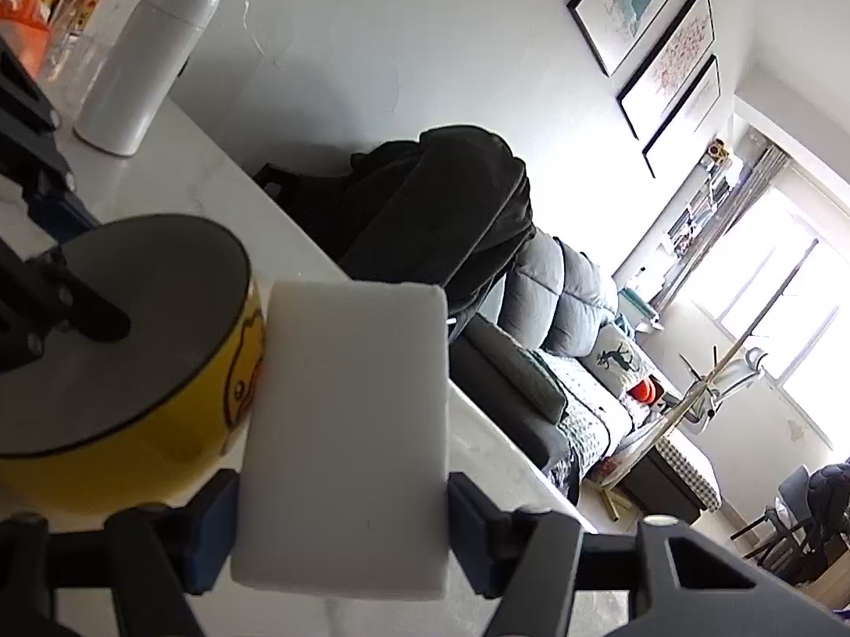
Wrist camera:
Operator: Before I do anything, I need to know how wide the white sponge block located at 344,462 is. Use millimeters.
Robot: 49 millimeters
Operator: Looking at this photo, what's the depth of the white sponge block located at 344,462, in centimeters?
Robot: 13.8 centimeters
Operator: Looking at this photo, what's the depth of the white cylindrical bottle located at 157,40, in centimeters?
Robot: 42.2 centimeters
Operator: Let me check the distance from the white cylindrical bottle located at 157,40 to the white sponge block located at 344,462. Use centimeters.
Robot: 43.0 centimeters
